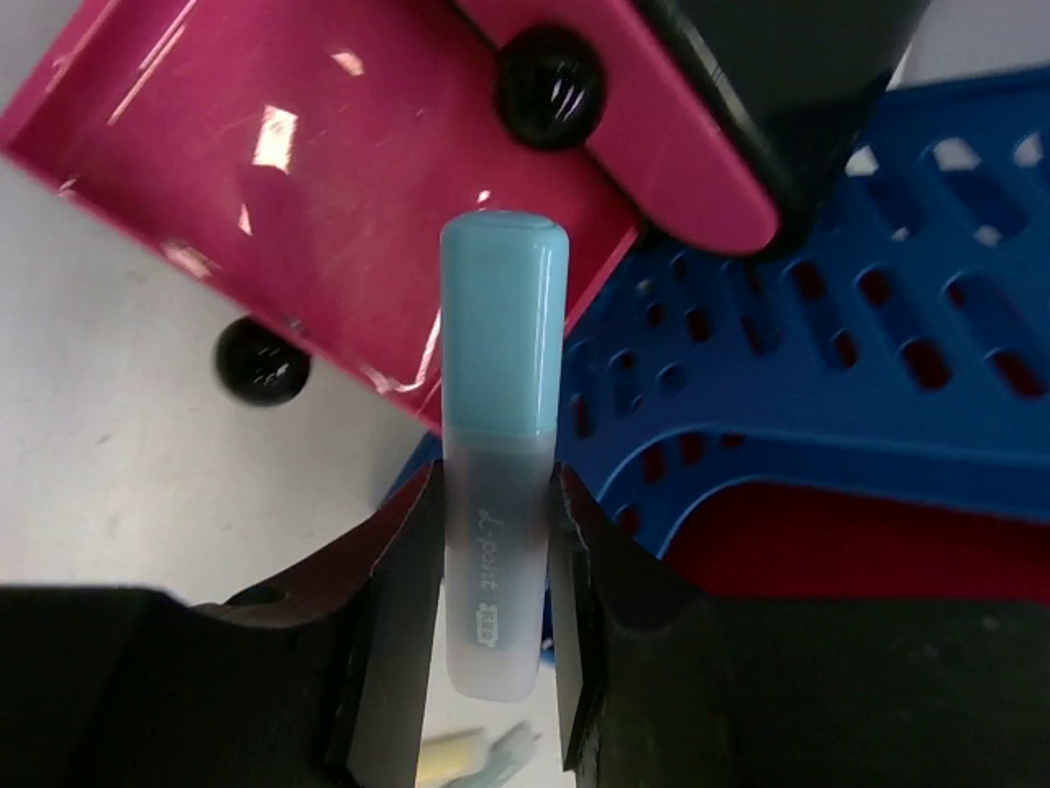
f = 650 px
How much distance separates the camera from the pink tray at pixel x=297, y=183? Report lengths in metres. Its depth is about 0.223m.
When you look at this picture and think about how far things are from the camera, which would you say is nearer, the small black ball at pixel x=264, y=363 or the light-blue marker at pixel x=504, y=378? The light-blue marker, I think.
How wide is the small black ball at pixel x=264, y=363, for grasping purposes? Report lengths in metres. roughly 0.029m
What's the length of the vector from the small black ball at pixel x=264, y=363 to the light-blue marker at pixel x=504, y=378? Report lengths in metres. Best guess: 0.104m.
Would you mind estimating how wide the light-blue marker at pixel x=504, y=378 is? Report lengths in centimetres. 2.3cm or so.
